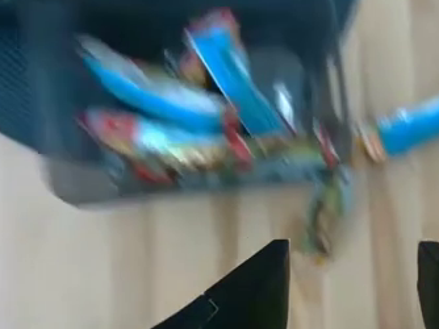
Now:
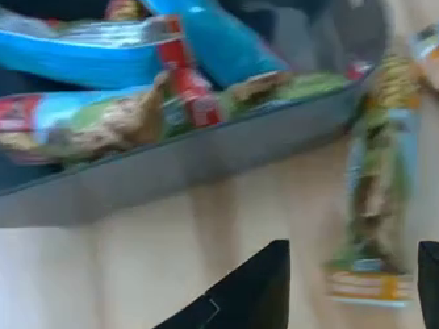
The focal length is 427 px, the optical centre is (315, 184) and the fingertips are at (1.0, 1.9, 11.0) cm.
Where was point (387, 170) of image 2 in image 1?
[331, 200]
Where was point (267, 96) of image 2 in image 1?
[277, 151]
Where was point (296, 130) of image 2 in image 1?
[288, 173]
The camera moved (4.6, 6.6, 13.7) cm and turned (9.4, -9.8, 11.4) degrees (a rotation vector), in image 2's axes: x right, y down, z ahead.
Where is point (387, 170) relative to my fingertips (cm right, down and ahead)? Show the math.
In image 1: (331, 200)
Lens distortion: small
Without the rotation = (331, 200) rotated by (-9.4, 9.8, -11.4) degrees = (416, 261)
Shift in y = 261 − 170 = 91 px
Pixels from centre = 261 − 184 = 77 px
Depth = (focal length × move down − pixels from centre × move ahead) ÷ shift = (427 × 6.6 − 77 × 13.7) ÷ 91 = (2818.2 − 1054.9) ÷ 91 = 1763.3 ÷ 91 = 19.4 cm
Right of the camera = (x − centre x) × depth ÷ focal length = (387 − 315) × 19.4 ÷ 427 = 3.3 cm
Down from the camera = (y − centre y) × depth ÷ focal length = (170 − 184) × 19.4 ÷ 427 = -0.6 cm
From the fingertips = (right, down, depth) − fingertips = (3.3, -0.6, 19.4) − (1.0, 1.9, 11.0) = (2.3, -2.5, 8.4) cm
Between the fingers? no
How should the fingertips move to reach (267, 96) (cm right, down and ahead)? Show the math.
In image 1: (277, 151)
Lens distortion: small
Without the rotation = (277, 151) rotated by (-9.4, 9.8, -11.4) degrees = (351, 222)
Shift in y = 222 − 96 = 126 px
Pixels from centre = 222 − 184 = 38 px
Depth = (focal length × move down − pixels from centre × move ahead) ÷ shift = (427 × 6.6 − 38 × 13.7) ÷ 126 = (2818.2 − 520.6) ÷ 126 = 2297.6 ÷ 126 = 18.2 cm
Right of the camera = (x − centre x) × depth ÷ focal length = (267 − 315) × 18.2 ÷ 427 = -2.0 cm
Down from the camera = (y − centre y) × depth ÷ focal length = (96 − 184) × 18.2 ÷ 427 = -3.8 cm
From the fingertips = (right, down, depth) − fingertips = (-2.0, -3.8, 18.2) − (1.0, 1.9, 11.0) = (-3.0, -5.7, 7.2) cm
Between the fingers? no
